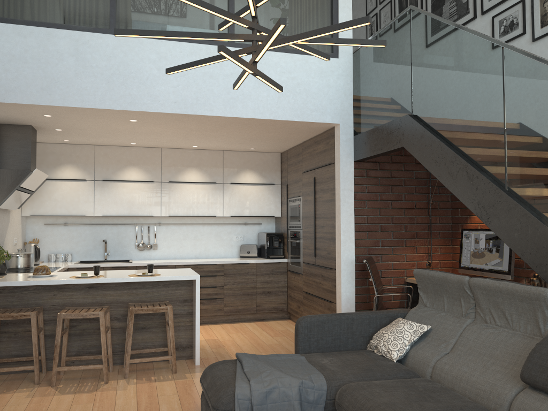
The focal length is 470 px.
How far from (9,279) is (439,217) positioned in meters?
4.40

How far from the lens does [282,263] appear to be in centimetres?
668

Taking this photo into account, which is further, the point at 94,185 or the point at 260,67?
the point at 94,185

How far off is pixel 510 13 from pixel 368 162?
194cm

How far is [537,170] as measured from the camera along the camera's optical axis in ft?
9.24

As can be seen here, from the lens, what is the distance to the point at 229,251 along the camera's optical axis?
7.07m

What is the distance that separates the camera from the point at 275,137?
5.79m

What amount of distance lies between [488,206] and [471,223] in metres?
2.06

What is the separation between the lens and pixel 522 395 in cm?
235

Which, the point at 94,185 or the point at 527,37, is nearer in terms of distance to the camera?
the point at 527,37

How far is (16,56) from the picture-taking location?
4.17m

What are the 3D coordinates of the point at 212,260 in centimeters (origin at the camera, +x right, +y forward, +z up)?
(-84, 651, -75)

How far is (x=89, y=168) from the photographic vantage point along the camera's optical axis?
6257 mm

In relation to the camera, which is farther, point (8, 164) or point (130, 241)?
point (130, 241)

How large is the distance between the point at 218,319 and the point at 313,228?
1915 mm

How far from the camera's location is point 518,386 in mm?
2428

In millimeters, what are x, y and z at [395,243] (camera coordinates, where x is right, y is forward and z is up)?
(1324, 5161, -416)

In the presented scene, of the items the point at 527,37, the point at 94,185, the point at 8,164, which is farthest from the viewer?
the point at 94,185

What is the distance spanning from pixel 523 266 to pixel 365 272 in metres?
1.49

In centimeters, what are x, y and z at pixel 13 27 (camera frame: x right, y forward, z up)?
(-229, 417, 156)

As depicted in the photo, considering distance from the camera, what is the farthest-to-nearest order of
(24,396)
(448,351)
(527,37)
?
(527,37) → (24,396) → (448,351)

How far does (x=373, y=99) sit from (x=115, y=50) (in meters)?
2.52

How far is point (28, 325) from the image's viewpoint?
14.1 ft
